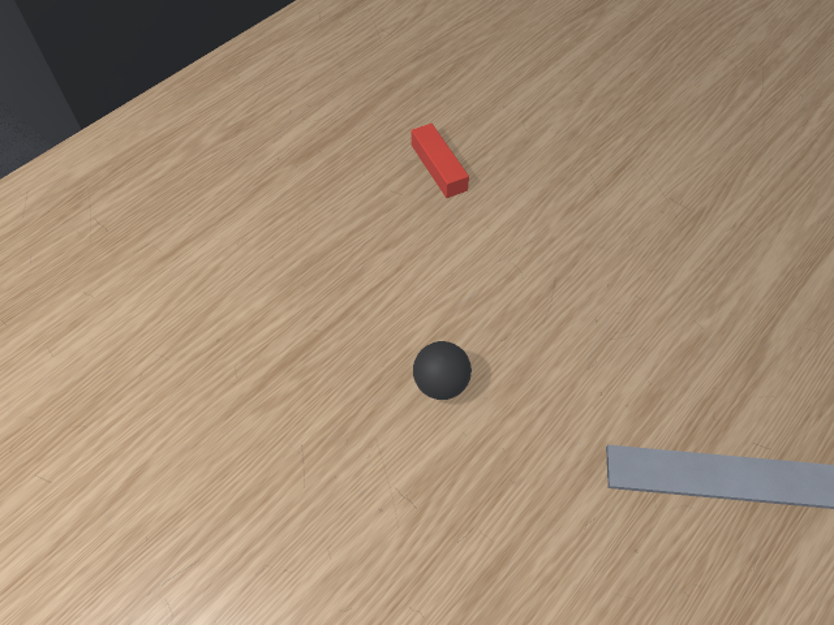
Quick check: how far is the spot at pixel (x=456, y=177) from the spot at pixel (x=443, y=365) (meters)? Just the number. 0.185
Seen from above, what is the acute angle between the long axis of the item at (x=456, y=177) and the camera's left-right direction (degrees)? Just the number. 64
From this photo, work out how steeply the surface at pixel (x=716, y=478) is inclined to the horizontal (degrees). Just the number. 0
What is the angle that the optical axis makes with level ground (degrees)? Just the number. 57
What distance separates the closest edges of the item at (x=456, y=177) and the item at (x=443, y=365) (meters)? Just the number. 0.151
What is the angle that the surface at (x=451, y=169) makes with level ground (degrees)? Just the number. 0
